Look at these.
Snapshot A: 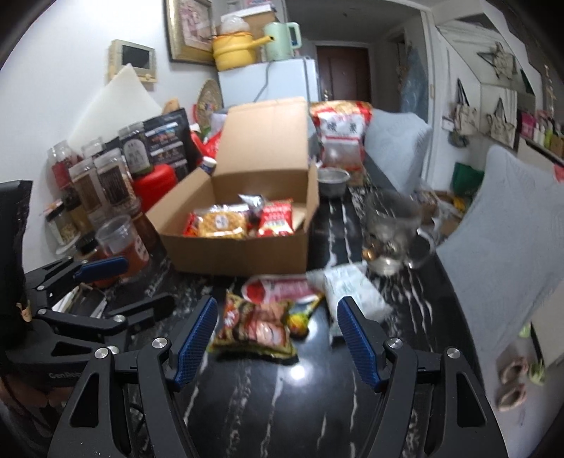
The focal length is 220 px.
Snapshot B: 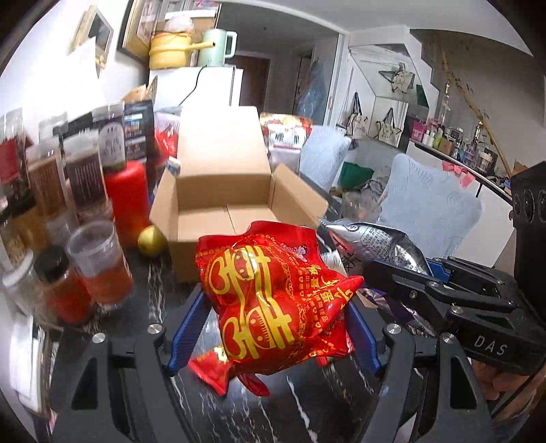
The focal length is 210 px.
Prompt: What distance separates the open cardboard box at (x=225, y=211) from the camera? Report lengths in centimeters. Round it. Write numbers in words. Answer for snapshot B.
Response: forty-nine centimetres

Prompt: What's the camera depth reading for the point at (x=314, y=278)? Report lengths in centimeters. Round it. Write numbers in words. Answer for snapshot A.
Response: twenty-eight centimetres

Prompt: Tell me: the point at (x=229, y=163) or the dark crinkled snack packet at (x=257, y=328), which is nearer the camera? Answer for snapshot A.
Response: the dark crinkled snack packet at (x=257, y=328)

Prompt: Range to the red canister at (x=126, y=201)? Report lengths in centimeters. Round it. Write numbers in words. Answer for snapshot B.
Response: twenty-nine centimetres

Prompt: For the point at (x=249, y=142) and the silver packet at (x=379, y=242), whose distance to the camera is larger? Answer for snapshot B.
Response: the point at (x=249, y=142)

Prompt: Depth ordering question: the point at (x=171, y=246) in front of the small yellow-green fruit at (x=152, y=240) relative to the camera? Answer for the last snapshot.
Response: yes

